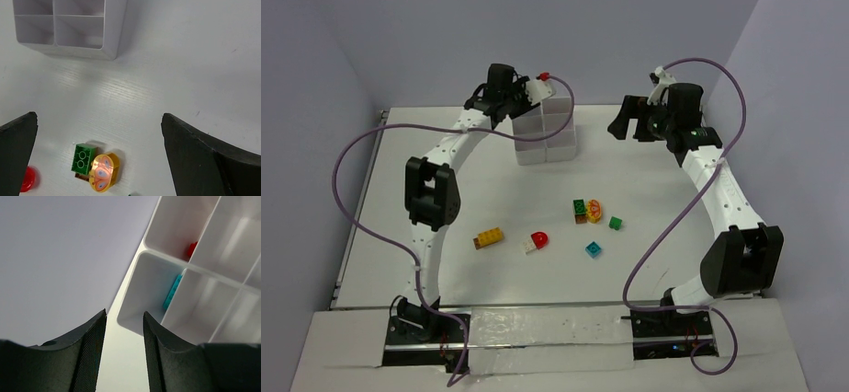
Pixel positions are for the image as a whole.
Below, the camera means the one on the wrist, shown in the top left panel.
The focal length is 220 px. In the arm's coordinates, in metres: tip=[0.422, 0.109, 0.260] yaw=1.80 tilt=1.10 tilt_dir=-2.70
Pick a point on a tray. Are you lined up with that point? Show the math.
Tray: at (115, 13)
Going straight down, the gripper lands at: (158, 125)
Offset right in the picture ≈ -0.056 m
Offset up in the picture ≈ 0.190 m
Picture right, in the arm's axes = (cos(yaw), sin(yaw)) = (cos(1.80), sin(1.80)) = (-0.227, 0.974)
Picture up, in the arm's axes = (-sin(yaw), cos(yaw)) = (-0.974, -0.227)
Move = offset right × picture right + offset up × picture up = -0.056 × (-0.227, 0.974) + 0.190 × (-0.974, -0.227) = (-0.172, -0.098) m
Target = tip + move = (0.422, 0.109) + (-0.172, -0.098) = (0.250, 0.011) m
Distance to move = √((-0.172)² + (-0.098)²) = 0.198 m
Lined up (within 0.02 m)? 0.198 ≥ 0.02, so no
